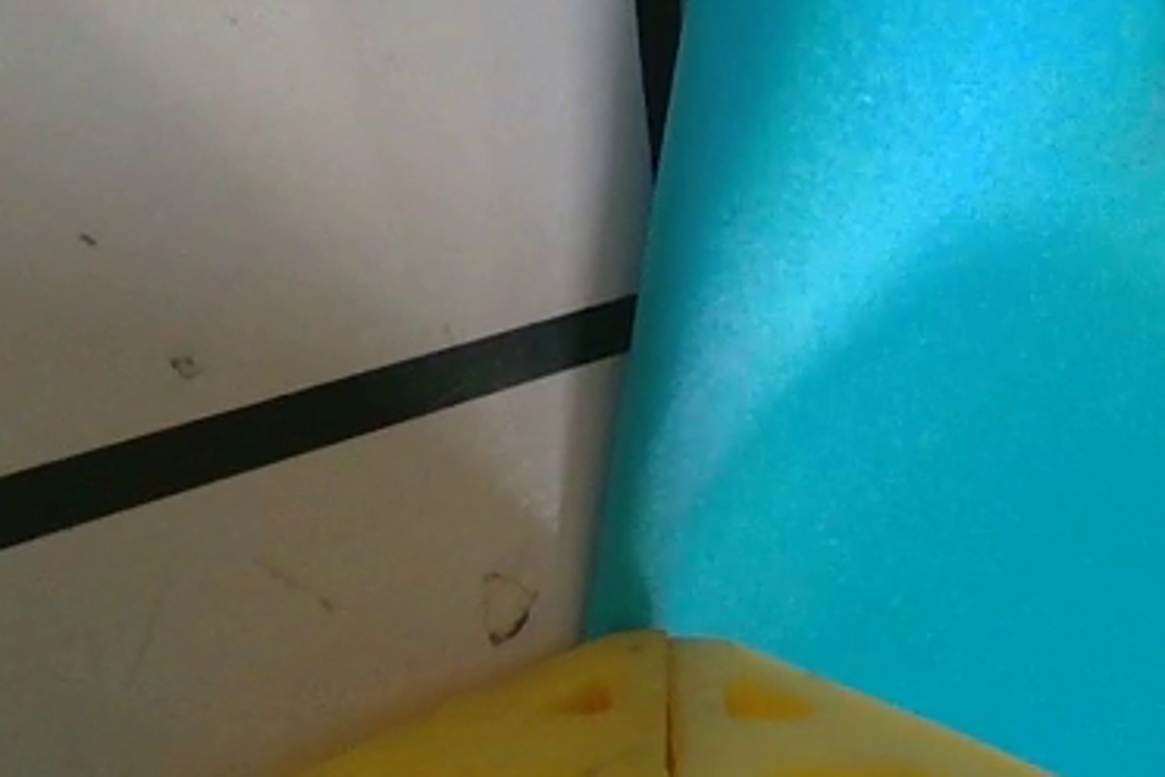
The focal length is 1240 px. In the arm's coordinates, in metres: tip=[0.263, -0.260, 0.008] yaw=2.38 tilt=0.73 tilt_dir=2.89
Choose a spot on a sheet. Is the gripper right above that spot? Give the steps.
Sheet: pixel (984, 183)
Spot straight below the gripper: (650, 702)
Error right in the image: about 0.035 m
Error up in the image: about 0.037 m
Image right, in the arm's axes = (cos(yaw), sin(yaw)) = (cos(2.38), sin(2.38)) = (-0.724, 0.690)
Image up, in the arm's axes = (-sin(yaw), cos(yaw)) = (-0.690, -0.724)
Move = error right * image right + error up * image up = 0.035 * (-0.724, 0.690) + 0.037 * (-0.690, -0.724) = (-0.051, -0.003) m
Goal = tip + move = (0.263, -0.260) + (-0.051, -0.003) = (0.212, -0.263) m
Length of the move = sqrt((-0.051)^2 + (-0.003)^2) = 0.051 m
Lined up (within 0.02 m)? 0.051 >= 0.02, so no
